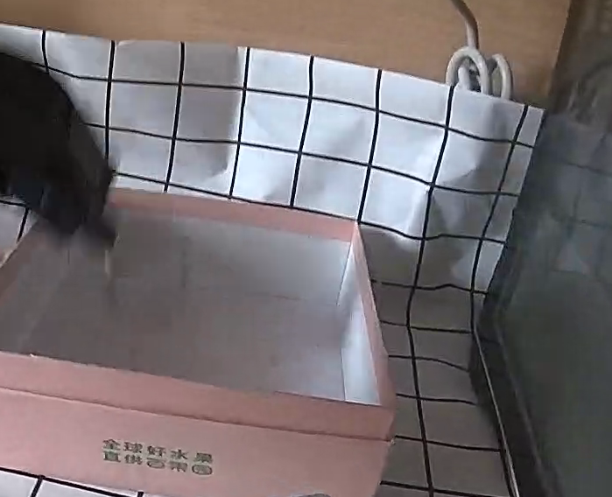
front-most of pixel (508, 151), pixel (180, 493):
Pixel (180, 493)
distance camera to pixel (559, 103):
14.3 inches
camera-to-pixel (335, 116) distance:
17.1 inches
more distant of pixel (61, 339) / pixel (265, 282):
Pixel (265, 282)
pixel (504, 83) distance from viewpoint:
15.0 inches
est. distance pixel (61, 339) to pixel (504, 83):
12.0 inches
